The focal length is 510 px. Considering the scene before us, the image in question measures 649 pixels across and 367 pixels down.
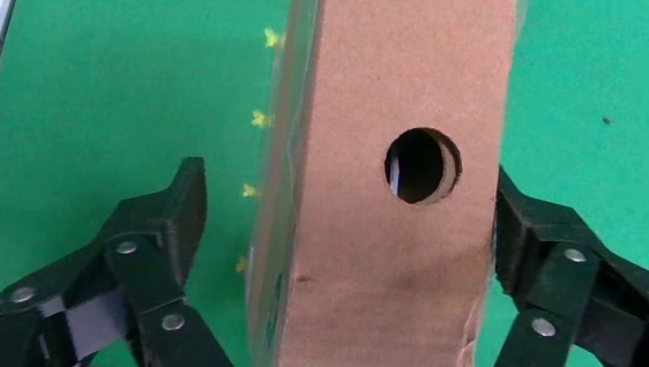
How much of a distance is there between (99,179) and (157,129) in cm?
5.5

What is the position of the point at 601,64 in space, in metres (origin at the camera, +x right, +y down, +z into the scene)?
(0.225, -0.098, 0.409)

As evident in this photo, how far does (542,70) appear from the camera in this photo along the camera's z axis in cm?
40.5

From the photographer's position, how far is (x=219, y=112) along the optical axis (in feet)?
1.210

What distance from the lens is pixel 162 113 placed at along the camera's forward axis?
0.364 meters

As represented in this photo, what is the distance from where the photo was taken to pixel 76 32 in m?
0.355

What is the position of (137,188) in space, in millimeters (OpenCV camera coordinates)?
(-136, 4, 364)

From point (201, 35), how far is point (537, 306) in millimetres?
327

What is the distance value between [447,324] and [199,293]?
11.29 inches

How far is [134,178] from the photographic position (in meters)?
0.364

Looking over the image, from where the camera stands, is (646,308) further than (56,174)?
No

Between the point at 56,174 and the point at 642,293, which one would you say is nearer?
the point at 642,293

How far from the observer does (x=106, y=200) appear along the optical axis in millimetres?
362

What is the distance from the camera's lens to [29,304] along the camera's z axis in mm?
93

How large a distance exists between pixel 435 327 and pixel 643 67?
396mm

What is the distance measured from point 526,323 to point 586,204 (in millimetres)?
365

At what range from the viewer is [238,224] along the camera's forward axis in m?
0.375

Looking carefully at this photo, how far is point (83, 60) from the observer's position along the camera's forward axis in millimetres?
356

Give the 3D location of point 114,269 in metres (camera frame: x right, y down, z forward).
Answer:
(-0.043, 0.018, 0.103)

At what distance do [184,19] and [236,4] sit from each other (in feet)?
0.131

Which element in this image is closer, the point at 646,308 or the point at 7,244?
the point at 646,308
